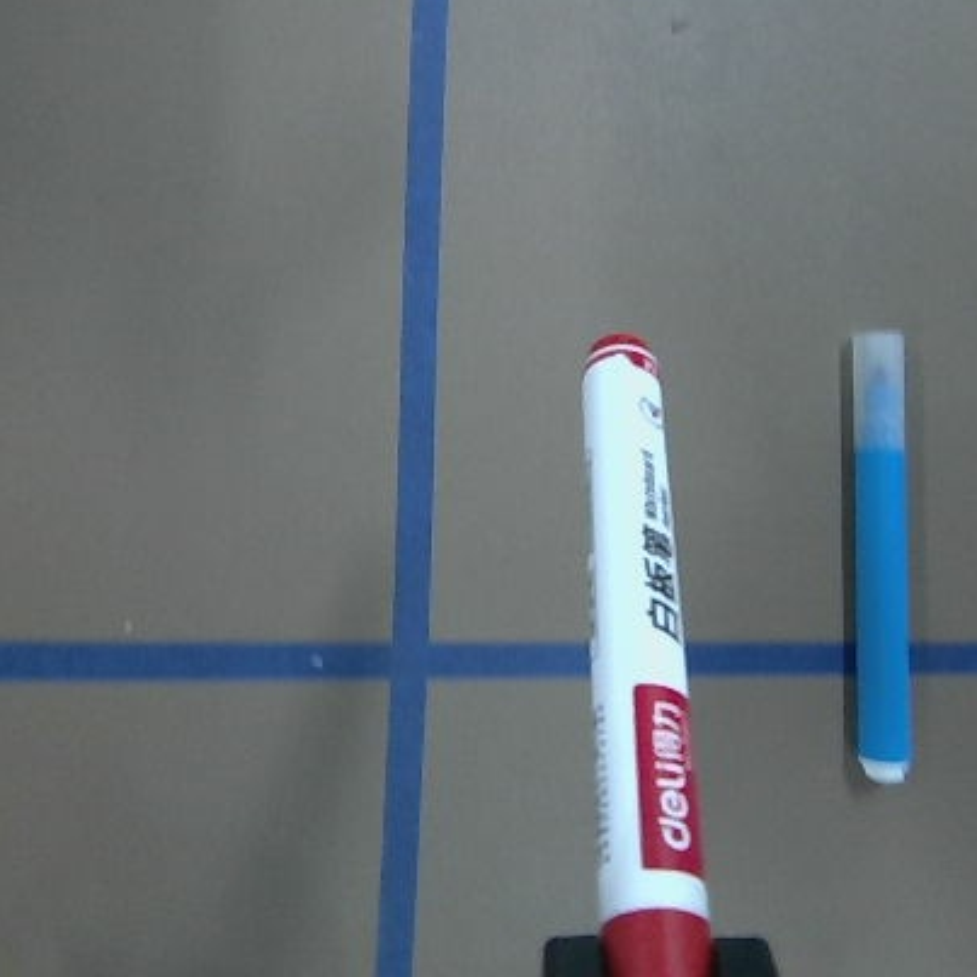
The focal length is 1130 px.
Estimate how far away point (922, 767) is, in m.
0.354
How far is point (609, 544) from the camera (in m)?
0.181
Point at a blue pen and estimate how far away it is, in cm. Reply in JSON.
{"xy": [883, 711], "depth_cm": 33.7}
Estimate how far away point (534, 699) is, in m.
0.323
